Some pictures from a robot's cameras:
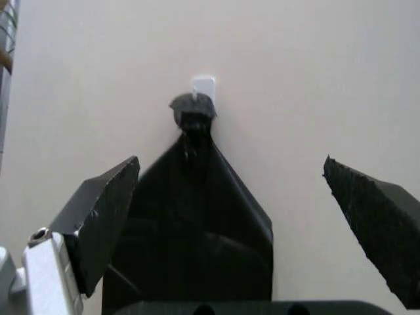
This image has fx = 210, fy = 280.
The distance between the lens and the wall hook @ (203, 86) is 39.9 centimeters.
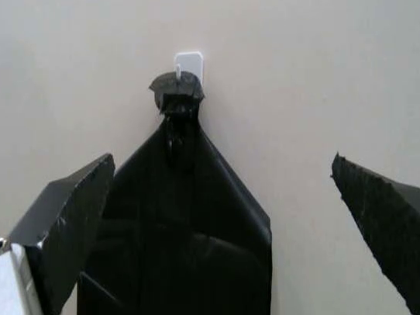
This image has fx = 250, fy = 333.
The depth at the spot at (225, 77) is 38.5 centimeters.
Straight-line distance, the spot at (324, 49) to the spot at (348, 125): 8.2 centimeters.
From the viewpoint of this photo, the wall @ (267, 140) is 36.1 centimeters away.
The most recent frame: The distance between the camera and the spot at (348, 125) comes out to 33.1 centimeters.
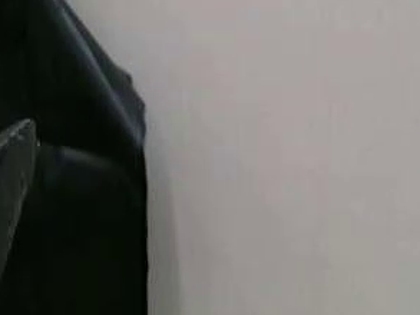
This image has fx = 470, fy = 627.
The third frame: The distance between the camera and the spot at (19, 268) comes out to 39.0 centimeters.
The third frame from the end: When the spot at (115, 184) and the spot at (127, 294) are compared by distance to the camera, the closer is the spot at (115, 184).
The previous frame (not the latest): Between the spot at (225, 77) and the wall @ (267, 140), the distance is 9.6 centimeters.
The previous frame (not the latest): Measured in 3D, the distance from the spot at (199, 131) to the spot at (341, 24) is 21.7 centimeters.
